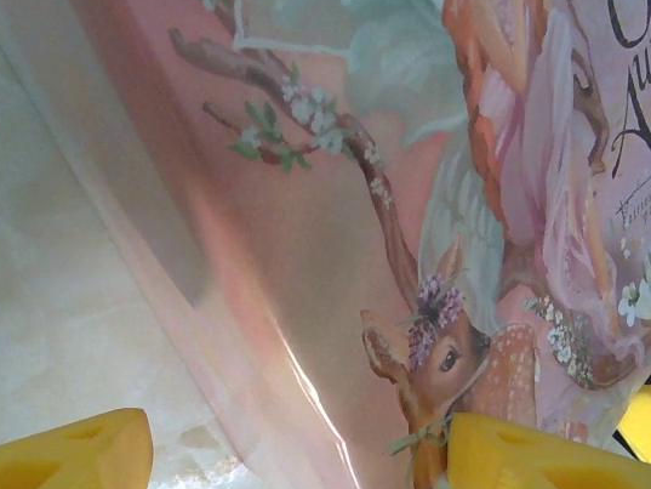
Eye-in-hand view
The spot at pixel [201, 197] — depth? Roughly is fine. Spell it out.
Three inches.

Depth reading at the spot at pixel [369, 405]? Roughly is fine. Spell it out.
Three inches.

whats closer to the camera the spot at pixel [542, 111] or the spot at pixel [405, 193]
The spot at pixel [405, 193].

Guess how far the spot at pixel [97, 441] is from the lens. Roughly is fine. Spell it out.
Three inches.

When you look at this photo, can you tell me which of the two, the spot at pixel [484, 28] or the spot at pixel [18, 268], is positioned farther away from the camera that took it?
The spot at pixel [18, 268].

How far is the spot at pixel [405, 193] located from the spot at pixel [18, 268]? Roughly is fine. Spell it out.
Four inches.

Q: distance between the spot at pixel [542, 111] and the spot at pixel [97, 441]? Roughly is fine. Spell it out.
Four inches.

